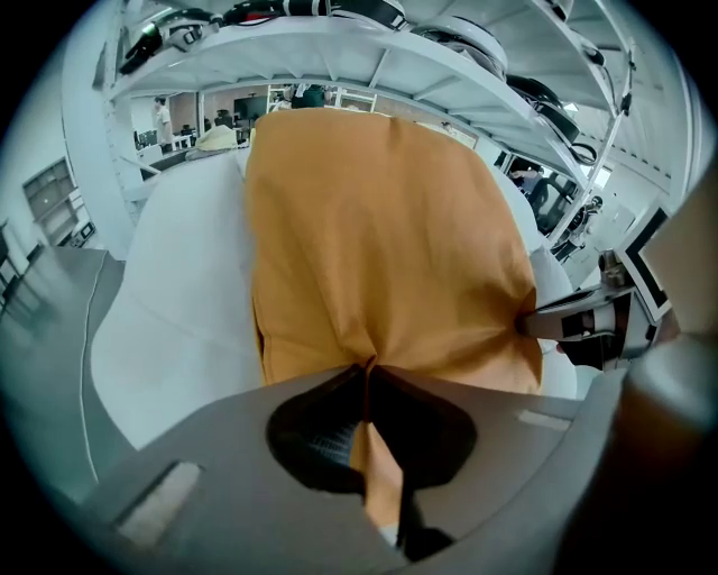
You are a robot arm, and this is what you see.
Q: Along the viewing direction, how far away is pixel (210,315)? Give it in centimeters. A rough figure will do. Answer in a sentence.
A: The distance between the lens and pixel (210,315) is 12 cm.
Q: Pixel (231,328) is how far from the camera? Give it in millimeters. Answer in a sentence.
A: Pixel (231,328) appears at a camera distance of 118 mm.
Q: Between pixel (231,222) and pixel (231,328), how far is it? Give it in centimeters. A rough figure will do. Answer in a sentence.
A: Going straight from pixel (231,328) to pixel (231,222) covers 10 cm.
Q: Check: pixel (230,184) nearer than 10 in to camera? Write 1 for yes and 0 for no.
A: 1
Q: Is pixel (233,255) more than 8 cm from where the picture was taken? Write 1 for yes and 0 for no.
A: 1
